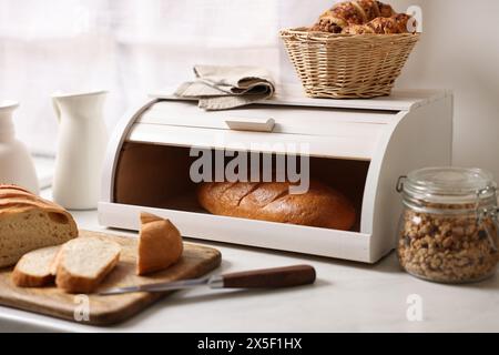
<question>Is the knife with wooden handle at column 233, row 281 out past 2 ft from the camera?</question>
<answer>Yes.</answer>
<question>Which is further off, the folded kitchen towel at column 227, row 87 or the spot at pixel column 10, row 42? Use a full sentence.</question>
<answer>As for the folded kitchen towel at column 227, row 87 and the spot at pixel column 10, row 42, the farther away is the spot at pixel column 10, row 42.</answer>
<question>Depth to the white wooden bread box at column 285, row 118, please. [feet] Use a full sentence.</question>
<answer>From the viewpoint of this photo, the white wooden bread box at column 285, row 118 is 4.8 ft away.</answer>
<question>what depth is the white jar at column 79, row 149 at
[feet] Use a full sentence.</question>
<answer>The depth at the white jar at column 79, row 149 is 5.4 ft.</answer>
